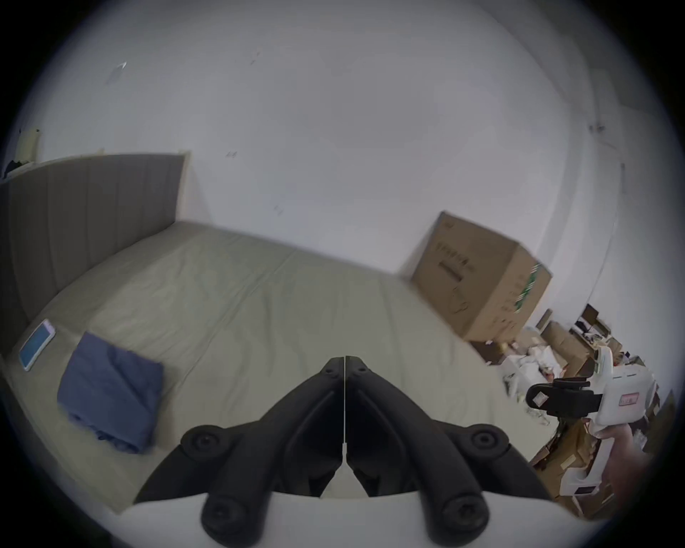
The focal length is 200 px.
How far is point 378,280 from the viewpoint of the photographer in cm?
109.7

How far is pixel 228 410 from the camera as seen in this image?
0.854 ft

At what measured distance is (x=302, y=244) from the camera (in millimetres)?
1109

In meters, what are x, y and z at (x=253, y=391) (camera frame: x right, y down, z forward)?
(-0.168, 0.218, 0.317)

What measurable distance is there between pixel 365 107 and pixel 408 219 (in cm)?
69.1

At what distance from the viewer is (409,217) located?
1133 mm

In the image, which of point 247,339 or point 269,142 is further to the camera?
point 269,142

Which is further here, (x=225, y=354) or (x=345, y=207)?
(x=345, y=207)

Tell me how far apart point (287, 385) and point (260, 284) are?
1.273 feet

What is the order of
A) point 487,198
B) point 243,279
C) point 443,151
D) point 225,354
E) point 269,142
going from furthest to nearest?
point 487,198, point 443,151, point 269,142, point 243,279, point 225,354

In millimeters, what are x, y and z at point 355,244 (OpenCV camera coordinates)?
(71, -174, 1157)

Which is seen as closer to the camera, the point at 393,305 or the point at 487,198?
the point at 393,305

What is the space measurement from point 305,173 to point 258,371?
36.45 inches

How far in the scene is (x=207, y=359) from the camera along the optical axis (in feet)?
1.083

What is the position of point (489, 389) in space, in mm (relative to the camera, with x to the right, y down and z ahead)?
(516, 402, 517)

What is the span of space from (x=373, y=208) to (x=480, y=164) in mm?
832

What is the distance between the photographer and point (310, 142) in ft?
2.881

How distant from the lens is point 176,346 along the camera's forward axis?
1.031 ft

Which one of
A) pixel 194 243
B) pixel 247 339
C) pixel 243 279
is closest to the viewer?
pixel 247 339

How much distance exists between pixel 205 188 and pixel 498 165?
1.891 metres

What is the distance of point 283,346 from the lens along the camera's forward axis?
45.2 cm

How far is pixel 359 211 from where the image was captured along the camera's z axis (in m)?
1.078

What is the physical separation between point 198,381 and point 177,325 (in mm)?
164
